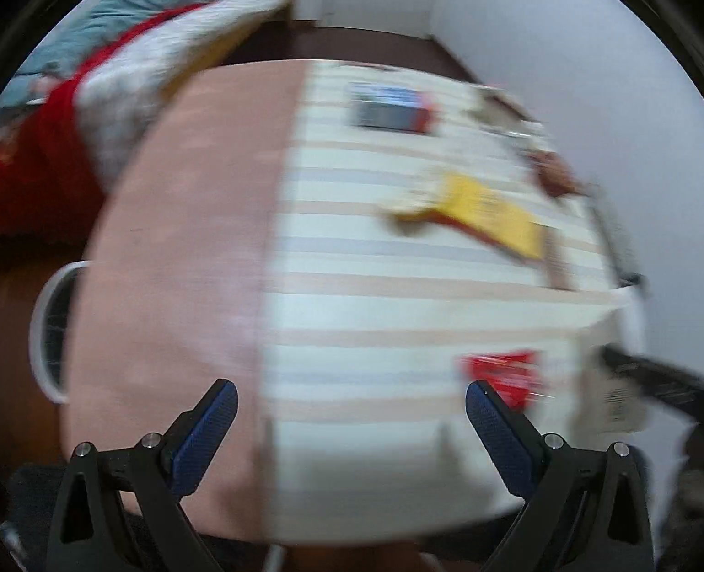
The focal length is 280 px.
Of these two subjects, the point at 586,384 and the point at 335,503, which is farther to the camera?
the point at 586,384

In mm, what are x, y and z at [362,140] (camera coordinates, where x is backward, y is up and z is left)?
(-276, 159, -11)

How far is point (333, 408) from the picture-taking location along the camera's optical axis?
6.73 inches

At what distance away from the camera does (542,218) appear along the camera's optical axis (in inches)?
10.93

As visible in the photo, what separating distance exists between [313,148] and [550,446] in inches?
11.58

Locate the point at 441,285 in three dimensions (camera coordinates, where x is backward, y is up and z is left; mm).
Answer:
(-217, 1, -72)

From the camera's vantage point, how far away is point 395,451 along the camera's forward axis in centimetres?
16.4

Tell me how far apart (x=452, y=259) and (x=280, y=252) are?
142 millimetres

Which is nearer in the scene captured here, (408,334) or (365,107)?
(408,334)

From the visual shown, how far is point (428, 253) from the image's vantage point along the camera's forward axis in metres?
0.227

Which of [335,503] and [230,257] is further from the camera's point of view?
[230,257]

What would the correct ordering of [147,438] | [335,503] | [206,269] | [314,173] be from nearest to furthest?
[147,438]
[335,503]
[206,269]
[314,173]

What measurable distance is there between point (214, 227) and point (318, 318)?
4.62 inches

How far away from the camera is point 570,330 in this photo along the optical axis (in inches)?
8.76

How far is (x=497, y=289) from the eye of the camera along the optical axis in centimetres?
22.5

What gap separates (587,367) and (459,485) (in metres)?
0.189

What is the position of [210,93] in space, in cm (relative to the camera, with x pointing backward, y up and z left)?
(-29.7, 28.0, 20.2)

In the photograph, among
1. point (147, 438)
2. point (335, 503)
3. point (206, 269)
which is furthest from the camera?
point (206, 269)

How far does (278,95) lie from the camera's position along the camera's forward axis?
30.2 centimetres

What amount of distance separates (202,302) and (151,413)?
0.305 feet

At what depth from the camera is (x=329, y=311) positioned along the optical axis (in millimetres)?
196

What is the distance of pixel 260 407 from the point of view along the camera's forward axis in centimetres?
16.4

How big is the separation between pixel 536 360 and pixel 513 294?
64 millimetres
